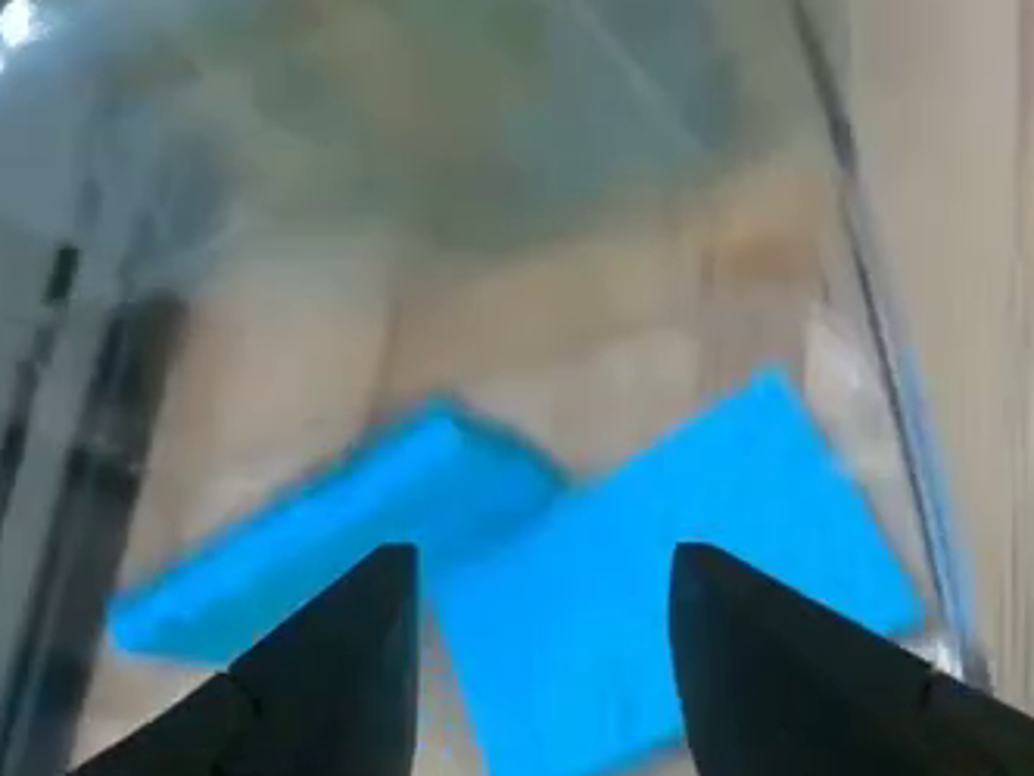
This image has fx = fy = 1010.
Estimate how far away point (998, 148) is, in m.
0.24
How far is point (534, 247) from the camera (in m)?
0.29
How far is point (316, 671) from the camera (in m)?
0.07
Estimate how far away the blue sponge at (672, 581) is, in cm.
22.4
